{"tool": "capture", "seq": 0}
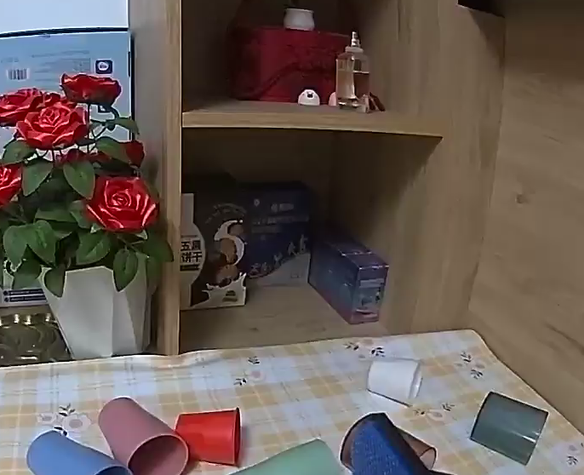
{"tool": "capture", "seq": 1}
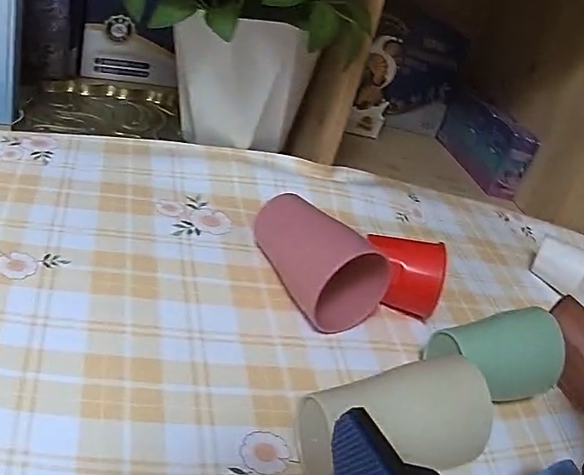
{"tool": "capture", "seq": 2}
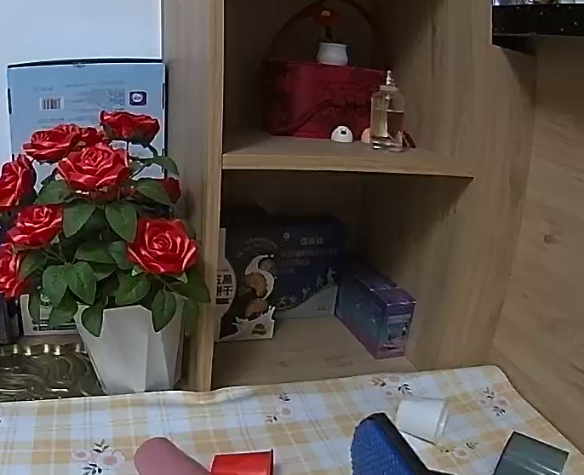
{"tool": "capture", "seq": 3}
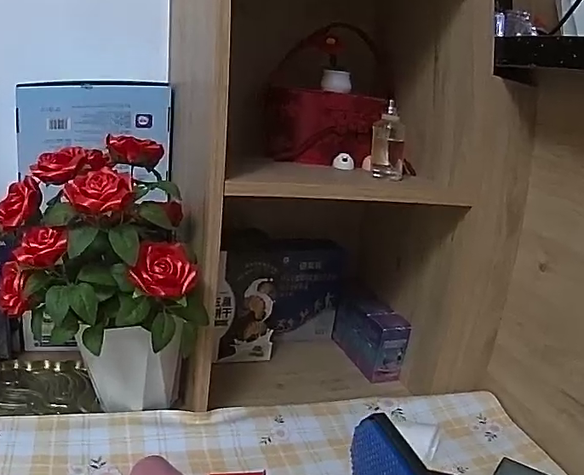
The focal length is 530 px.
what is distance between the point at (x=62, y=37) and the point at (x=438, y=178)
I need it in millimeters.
722 mm.
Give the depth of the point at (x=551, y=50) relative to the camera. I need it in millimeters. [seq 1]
758 mm.
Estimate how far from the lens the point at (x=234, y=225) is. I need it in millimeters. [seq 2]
919 mm.
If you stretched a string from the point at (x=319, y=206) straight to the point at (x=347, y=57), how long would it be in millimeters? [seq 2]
329 mm.
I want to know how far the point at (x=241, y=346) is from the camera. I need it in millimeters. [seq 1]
353 mm.
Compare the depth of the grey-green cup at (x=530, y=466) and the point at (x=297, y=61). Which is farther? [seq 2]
The point at (x=297, y=61).
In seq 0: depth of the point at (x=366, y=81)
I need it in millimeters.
797 mm.
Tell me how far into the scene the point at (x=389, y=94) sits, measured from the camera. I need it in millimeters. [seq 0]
906 mm.
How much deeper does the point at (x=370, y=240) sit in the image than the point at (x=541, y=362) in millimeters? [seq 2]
297 mm.
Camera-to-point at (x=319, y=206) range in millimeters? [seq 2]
1115 mm.
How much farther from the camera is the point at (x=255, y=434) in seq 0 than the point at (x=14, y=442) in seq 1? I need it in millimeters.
376 mm.
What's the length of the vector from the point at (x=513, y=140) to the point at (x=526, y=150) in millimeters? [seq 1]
39 mm.
